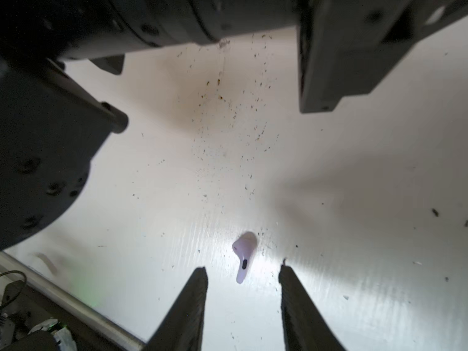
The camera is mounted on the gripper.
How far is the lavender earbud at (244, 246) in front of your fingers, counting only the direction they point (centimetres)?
Close to 5.0cm.

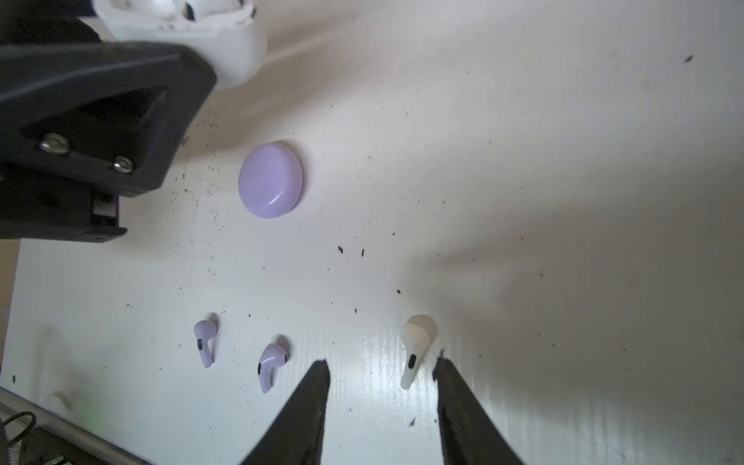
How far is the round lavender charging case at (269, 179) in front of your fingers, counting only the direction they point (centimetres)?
Close to 10.6cm.

